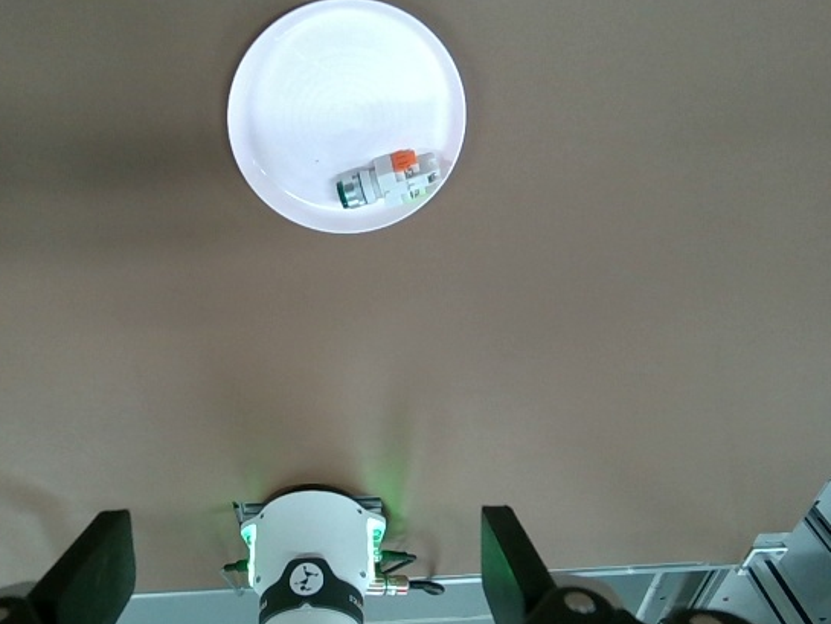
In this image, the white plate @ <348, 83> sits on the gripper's right.
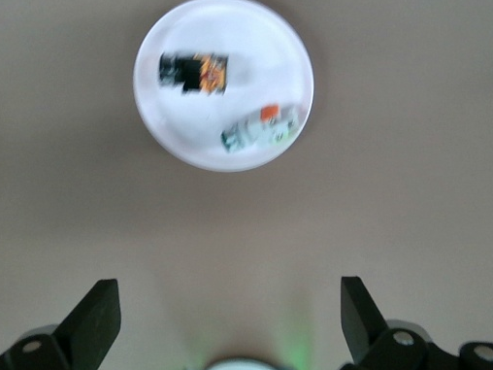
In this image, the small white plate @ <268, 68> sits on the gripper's right.
